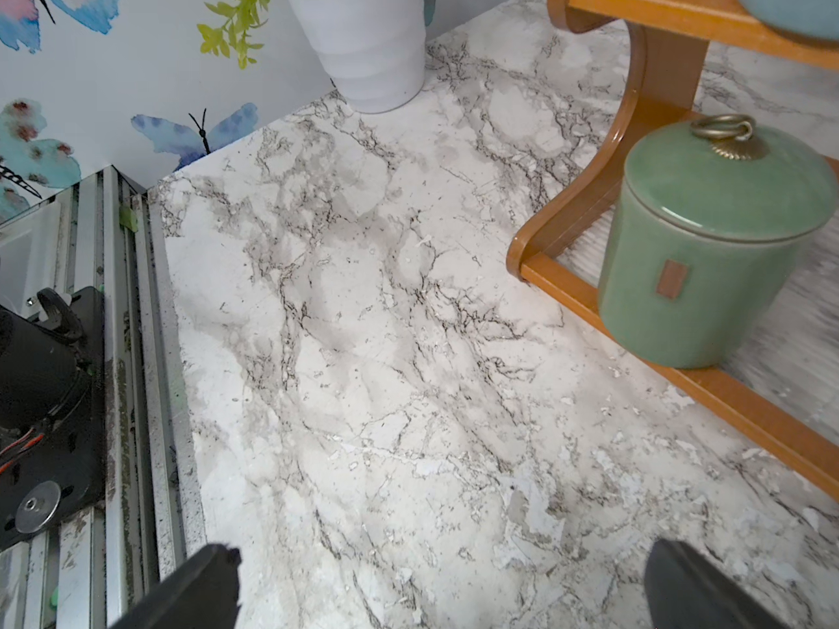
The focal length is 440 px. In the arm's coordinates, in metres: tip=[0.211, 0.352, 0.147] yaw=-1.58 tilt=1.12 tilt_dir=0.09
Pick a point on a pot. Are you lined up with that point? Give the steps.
Pot: at (365, 37)
Going straight down, the gripper lands at: (490, 626)
Error right in the image ≈ -0.075 m
Error up in the image ≈ 0.404 m
Image right, in the arm's axes = (cos(yaw), sin(yaw)) = (cos(-1.58), sin(-1.58)) = (-0.009, -1.000)
Image up, in the arm's axes = (-sin(yaw), cos(yaw)) = (1.000, -0.009)
Move = error right × image right + error up × image up = -0.075 × (-0.009, -1.000) + 0.404 × (1.000, -0.009) = (0.405, 0.071) m
Goal = tip + move = (0.211, 0.352) + (0.405, 0.071) = (0.616, 0.423) m
Distance to move = √(0.405² + 0.071²) = 0.411 m
Lined up (within 0.02 m)? 0.411 ≥ 0.02, so no
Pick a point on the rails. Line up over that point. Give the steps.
Rails: at (128, 374)
Going straight down, the gripper lands at: (490, 626)
Error right in the image ≈ -0.273 m
Error up in the image ≈ 0.155 m
Image right, in the arm's axes = (cos(yaw), sin(yaw)) = (cos(-1.58), sin(-1.58)) = (-0.009, -1.000)
Image up, in the arm's axes = (-sin(yaw), cos(yaw)) = (1.000, -0.009)
Move = error right × image right + error up × image up = -0.273 × (-0.009, -1.000) + 0.155 × (1.000, -0.009) = (0.157, 0.272) m
Goal = tip + move = (0.211, 0.352) + (0.157, 0.272) = (0.368, 0.624) m
Distance to move = √(0.157² + 0.272²) = 0.314 m
Lined up to begin with (within 0.02 m)? 0.314 ≥ 0.02, so no
